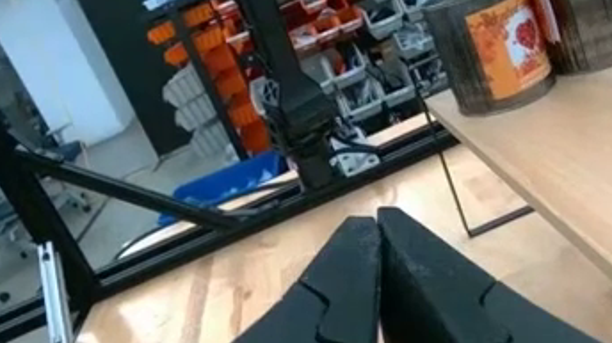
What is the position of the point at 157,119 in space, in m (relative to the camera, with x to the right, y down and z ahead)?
(-1.223, -0.431, 4.729)

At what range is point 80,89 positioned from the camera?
16.171 feet

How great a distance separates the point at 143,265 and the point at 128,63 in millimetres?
4089

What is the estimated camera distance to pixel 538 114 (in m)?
0.388

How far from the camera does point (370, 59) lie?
2.477 metres

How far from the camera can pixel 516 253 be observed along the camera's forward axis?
1.691 feet

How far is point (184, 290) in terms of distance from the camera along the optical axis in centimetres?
73.7

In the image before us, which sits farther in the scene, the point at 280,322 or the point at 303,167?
the point at 303,167

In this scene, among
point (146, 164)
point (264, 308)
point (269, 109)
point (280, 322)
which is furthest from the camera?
point (146, 164)

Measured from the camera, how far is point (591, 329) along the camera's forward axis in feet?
1.322

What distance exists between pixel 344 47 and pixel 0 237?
8.808ft

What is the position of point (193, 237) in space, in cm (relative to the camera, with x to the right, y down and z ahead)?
(-16.4, 9.5, 84.6)

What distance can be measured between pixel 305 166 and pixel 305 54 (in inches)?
68.28

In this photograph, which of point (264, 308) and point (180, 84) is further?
point (180, 84)

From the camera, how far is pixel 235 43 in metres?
2.495

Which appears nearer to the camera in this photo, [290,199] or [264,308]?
[264,308]

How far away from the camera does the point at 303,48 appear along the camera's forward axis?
2429 mm

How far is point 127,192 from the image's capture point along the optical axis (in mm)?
784

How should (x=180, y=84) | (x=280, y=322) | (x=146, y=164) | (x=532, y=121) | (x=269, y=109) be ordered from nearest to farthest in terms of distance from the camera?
(x=280, y=322) → (x=532, y=121) → (x=269, y=109) → (x=180, y=84) → (x=146, y=164)

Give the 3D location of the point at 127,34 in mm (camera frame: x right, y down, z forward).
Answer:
(-1434, -1103, 4548)

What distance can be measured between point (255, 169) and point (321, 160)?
6.238 feet

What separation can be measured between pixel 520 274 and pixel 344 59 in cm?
209.1

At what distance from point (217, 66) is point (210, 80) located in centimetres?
7.9
